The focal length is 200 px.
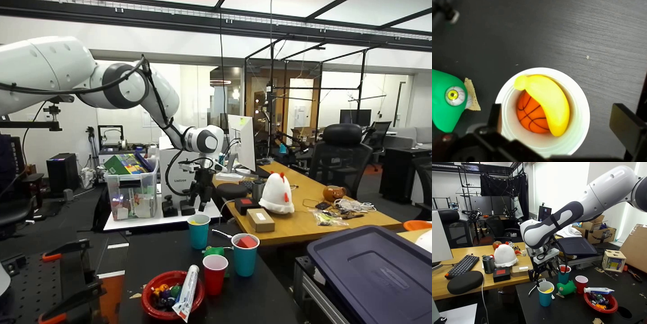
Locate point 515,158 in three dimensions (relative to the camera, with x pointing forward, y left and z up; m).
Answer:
(0.084, 0.010, -0.033)

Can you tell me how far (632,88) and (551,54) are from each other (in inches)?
5.26

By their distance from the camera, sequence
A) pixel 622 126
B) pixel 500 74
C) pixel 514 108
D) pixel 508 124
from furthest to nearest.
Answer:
pixel 500 74
pixel 514 108
pixel 508 124
pixel 622 126

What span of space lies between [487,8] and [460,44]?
7.5cm

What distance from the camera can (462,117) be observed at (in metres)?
0.323

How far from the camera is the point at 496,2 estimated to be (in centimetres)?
32.9

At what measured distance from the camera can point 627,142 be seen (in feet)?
0.464

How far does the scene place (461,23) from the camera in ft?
1.076

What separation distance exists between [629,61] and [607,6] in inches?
3.58

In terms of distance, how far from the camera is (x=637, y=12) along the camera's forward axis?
0.331m

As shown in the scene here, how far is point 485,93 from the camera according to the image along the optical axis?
0.325m

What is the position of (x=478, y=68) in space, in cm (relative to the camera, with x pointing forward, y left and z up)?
(32.6, 10.2, 2.1)

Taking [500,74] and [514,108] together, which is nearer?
[514,108]

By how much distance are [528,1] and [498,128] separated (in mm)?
257

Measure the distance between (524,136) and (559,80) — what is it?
0.273 feet

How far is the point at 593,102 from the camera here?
326 millimetres

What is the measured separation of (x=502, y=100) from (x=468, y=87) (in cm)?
13.7

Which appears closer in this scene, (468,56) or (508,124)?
(508,124)

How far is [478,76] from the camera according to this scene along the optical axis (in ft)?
1.068

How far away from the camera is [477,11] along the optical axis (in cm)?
32.9

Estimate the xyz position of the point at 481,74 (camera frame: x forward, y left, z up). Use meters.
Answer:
(0.326, 0.095, 0.010)

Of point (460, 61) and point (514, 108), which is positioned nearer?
point (514, 108)

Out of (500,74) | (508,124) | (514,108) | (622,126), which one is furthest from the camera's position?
(500,74)
